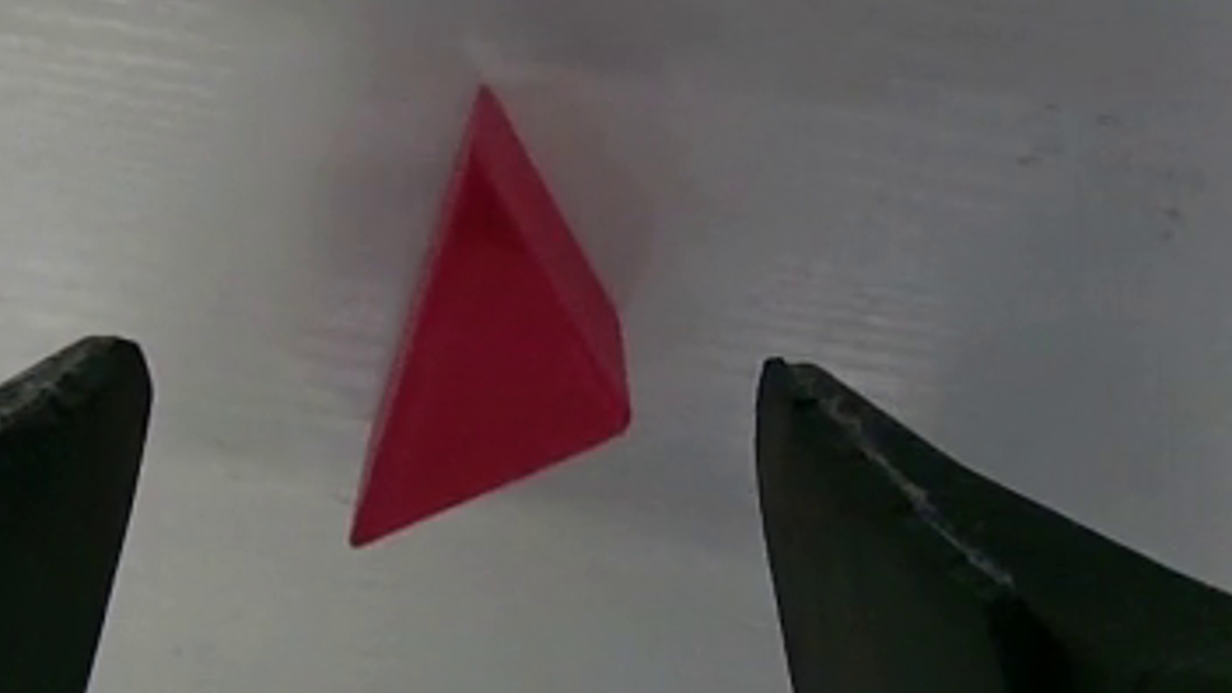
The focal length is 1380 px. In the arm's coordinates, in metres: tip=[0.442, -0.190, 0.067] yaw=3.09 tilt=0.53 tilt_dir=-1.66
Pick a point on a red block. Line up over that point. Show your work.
Red block: pixel (509, 379)
Spot straight below the gripper: (445, 300)
Offset right in the picture: about 0.008 m
Offset up in the picture: about -0.010 m
Picture right, in the arm's axes = (cos(yaw), sin(yaw)) = (cos(3.09), sin(3.09)) = (-0.999, 0.052)
Picture up, in the arm's axes = (-sin(yaw), cos(yaw)) = (-0.052, -0.999)
Move = offset right * picture right + offset up * picture up = 0.008 * (-0.999, 0.052) + (-0.010) * (-0.052, -0.999) = (-0.007, 0.010) m
New position = tip + move = (0.442, -0.190) + (-0.007, 0.010) = (0.435, -0.180) m
Distance to move = sqrt((-0.007)^2 + 0.010^2) = 0.012 m
Lined up to begin with (within 0.02 m)? 0.012 < 0.02, so yes
